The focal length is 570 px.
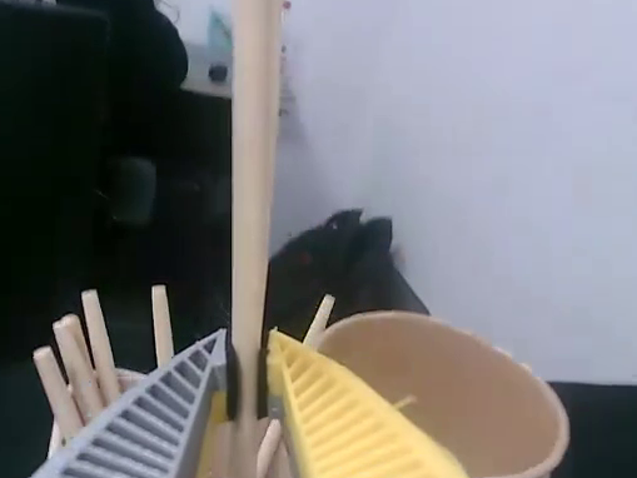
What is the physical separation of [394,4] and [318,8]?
0.201 m

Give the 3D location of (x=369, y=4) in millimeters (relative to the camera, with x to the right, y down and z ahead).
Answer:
(134, -615, 1516)

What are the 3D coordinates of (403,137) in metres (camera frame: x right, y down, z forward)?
(0.206, -0.248, 1.397)

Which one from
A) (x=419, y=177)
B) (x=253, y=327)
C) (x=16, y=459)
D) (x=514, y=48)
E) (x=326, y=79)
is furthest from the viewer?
(x=326, y=79)

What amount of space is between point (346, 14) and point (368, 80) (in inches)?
7.15

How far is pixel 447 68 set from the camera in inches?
48.88

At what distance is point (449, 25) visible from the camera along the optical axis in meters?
1.253

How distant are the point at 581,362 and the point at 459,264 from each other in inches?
13.44

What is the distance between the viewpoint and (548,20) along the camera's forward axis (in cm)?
96.9

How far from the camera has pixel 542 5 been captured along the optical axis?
0.986 m

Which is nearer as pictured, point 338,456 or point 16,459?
point 338,456

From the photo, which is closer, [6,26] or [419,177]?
[6,26]

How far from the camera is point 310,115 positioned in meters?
1.643

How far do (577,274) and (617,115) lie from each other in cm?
23.1

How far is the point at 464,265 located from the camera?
1113 millimetres

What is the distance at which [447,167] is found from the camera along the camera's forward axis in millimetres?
1205

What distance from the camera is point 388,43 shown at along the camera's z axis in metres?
1.523

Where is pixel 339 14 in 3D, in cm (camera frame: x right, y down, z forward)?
(5.6, -59.7, 153.2)

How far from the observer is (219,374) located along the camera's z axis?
0.373ft

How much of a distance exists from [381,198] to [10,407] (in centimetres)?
120.0

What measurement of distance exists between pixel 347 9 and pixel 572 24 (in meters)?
0.739

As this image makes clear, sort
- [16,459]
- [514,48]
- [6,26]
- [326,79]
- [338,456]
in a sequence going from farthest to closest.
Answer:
[326,79] → [514,48] → [6,26] → [16,459] → [338,456]

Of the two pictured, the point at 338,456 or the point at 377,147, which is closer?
the point at 338,456
